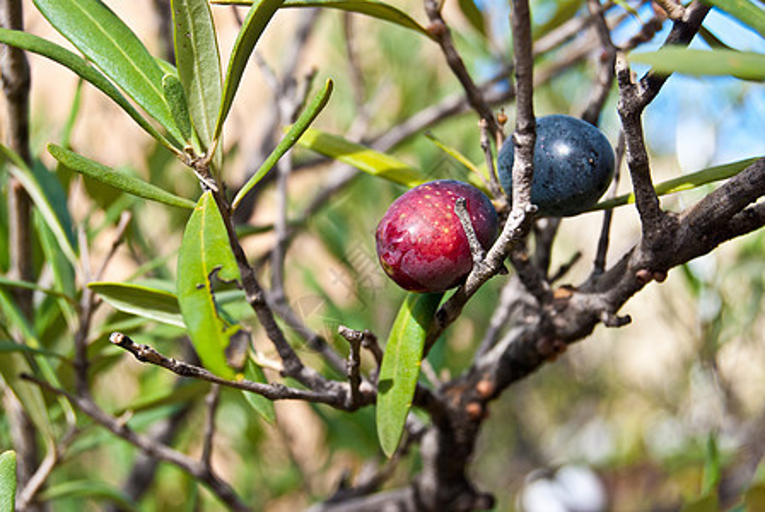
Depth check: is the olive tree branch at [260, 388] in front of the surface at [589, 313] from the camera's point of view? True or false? True.
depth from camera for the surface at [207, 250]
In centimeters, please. 18.2 centimeters.
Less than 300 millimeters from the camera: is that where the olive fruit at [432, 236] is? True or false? True.
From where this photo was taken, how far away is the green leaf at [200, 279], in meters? 0.183 meters.
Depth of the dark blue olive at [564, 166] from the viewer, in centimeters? 19.7 centimeters.
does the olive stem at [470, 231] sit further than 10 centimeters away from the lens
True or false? True.
